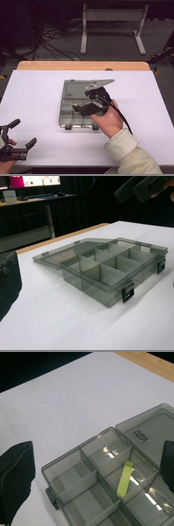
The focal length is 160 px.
Which of the yellow-green strip @ (124, 479) and the surface at (167, 400) is at the greater distance from the camera? The surface at (167, 400)
Is the surface at (53, 452) in front of the surface at (168, 461), as seen from the camera? No
Depth check: is the surface at (154, 485) in front of the surface at (130, 403) from the camera's point of view? Yes
the depth at the surface at (108, 374)? Roughly is fine. Don't use digits. Forty-two centimetres
What depth would a depth sensor at the camera report for the surface at (133, 446)? Roughly is fine. Don't use digits. Twenty-three centimetres
Distance from the surface at (168, 461) to the yellow-green strip @ (124, 479)? Roughly is fine. Don't use digits. Sixteen centimetres
